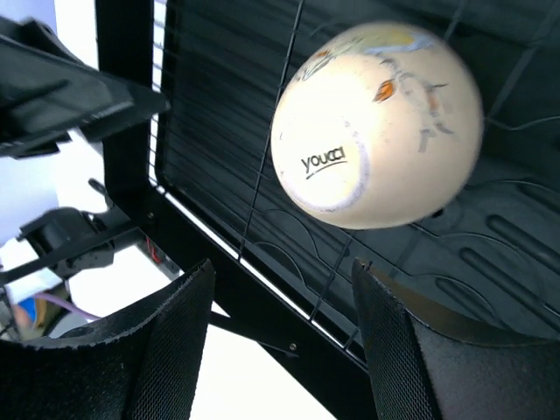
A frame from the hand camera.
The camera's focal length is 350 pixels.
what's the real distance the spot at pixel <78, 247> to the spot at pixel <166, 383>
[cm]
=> It comes to 41.4 centimetres.
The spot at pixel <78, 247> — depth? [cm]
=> I'd estimate 42.7 centimetres.
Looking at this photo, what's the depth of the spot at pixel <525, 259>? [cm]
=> The spot at pixel <525, 259> sits about 20.4 centimetres away.
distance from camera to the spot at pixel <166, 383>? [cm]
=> 8.4 centimetres.
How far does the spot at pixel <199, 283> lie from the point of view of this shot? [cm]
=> Its depth is about 11.6 centimetres.
